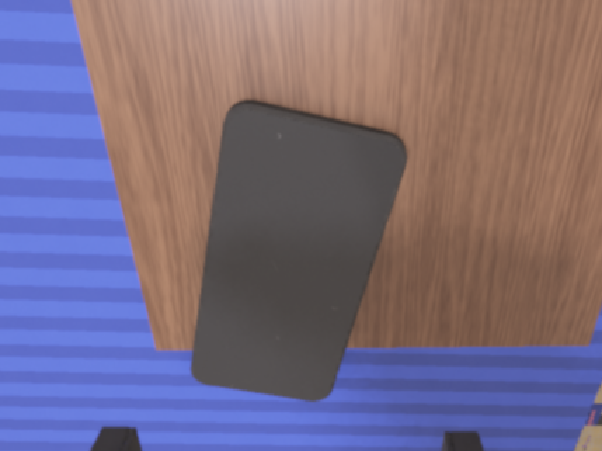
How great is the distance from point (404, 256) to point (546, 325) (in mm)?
86

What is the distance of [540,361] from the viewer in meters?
0.299

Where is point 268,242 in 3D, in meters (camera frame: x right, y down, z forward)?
(-0.014, 0.008, 0.259)

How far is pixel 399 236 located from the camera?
26.4 cm

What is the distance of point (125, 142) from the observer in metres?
0.248

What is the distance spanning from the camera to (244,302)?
277mm

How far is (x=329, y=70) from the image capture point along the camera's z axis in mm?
228

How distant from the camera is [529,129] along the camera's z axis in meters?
0.235

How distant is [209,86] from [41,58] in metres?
0.063

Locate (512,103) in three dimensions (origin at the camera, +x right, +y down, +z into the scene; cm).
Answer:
(8.5, -4.9, 23.0)

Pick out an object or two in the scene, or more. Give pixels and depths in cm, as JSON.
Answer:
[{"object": "phone", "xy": [291, 247], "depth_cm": 26.0}]

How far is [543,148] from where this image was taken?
0.782 feet

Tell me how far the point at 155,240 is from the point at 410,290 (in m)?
0.122

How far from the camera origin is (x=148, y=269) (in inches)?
11.01
